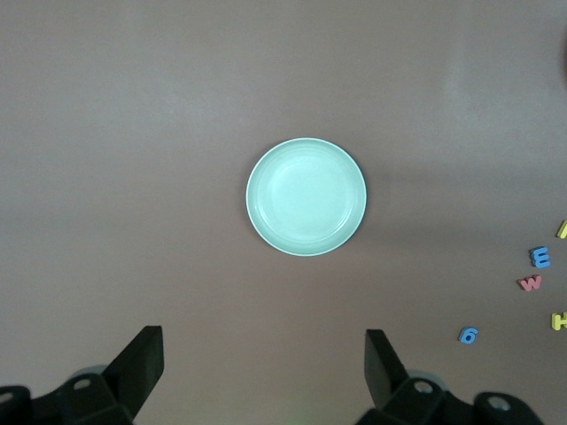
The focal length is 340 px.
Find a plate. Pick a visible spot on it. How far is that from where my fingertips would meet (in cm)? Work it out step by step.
Where the fingertips would meet: at (264, 345), depth ≈ 16.4 cm
Plate: at (306, 189), depth ≈ 59.0 cm
Forward = object depth − fingertip depth = 59.0 − 16.4 = 42.6 cm
Right of the fingertips ≈ 4.4 cm
Down from the fingertips ≈ -10.7 cm
Distance = √(forward² + right² + down²) = √(42.6² + 4.4² + (-10.7)²) = 44.1 cm
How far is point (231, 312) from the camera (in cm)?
64.7
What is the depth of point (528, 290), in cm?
62.5
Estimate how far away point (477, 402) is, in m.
0.098
